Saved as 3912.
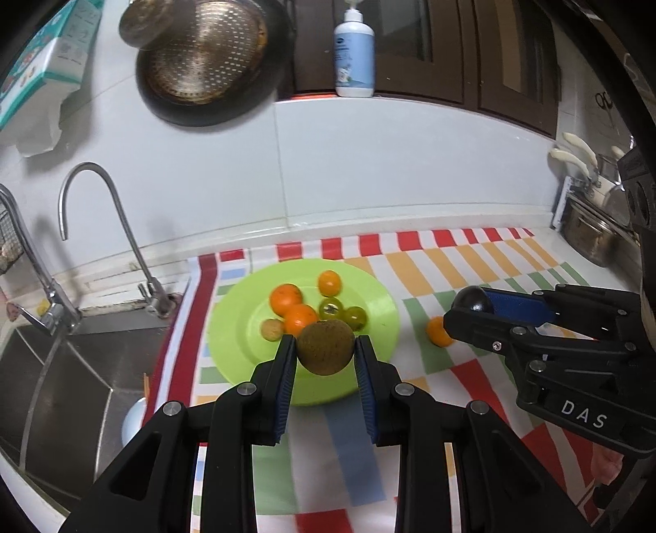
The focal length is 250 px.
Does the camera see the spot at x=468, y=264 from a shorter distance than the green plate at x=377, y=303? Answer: No
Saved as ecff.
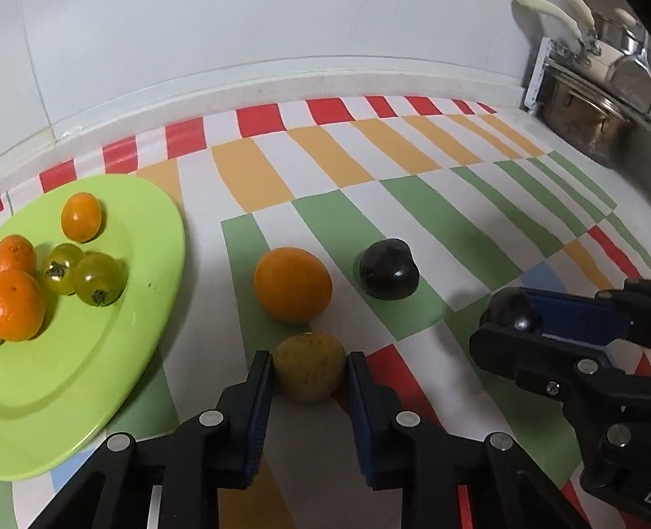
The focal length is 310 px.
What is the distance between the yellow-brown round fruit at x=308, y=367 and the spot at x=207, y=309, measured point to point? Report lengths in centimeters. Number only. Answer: 6.5
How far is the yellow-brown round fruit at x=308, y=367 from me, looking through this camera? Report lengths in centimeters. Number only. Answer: 10.5
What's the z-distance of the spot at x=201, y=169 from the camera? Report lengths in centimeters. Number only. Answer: 22.7
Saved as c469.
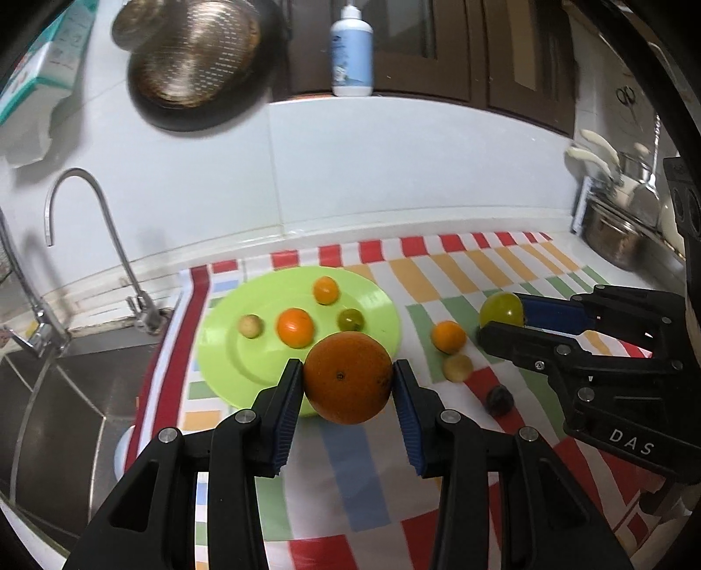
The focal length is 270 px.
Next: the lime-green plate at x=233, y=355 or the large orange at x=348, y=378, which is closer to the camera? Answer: large orange
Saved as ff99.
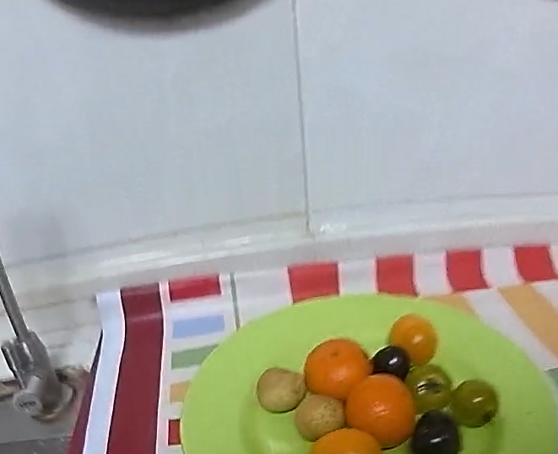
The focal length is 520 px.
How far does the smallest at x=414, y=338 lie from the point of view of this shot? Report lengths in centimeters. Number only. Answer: 31.3
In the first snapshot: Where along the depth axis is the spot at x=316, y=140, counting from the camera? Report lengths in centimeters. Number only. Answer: 32.5
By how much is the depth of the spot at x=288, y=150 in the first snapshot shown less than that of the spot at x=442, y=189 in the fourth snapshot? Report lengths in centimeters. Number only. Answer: 10.2
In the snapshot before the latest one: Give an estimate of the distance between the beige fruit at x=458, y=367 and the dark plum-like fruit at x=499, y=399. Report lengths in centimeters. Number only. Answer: 5.0
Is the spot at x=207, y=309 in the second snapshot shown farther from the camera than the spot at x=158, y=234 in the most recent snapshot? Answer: No
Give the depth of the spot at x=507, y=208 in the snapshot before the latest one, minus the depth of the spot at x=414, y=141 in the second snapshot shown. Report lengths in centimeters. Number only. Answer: 18.0
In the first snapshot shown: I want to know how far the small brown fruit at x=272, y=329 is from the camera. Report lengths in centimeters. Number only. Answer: 25.7
